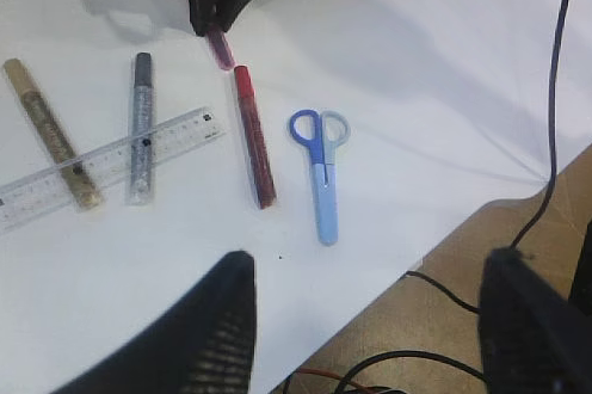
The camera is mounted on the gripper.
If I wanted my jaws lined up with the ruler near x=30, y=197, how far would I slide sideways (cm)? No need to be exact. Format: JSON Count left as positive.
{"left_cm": 22}
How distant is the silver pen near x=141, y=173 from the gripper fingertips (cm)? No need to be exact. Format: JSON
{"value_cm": 34}
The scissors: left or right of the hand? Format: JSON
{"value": "left"}
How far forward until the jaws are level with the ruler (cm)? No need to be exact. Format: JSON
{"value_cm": 25}
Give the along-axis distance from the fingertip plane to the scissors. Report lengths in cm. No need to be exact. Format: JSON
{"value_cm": 35}
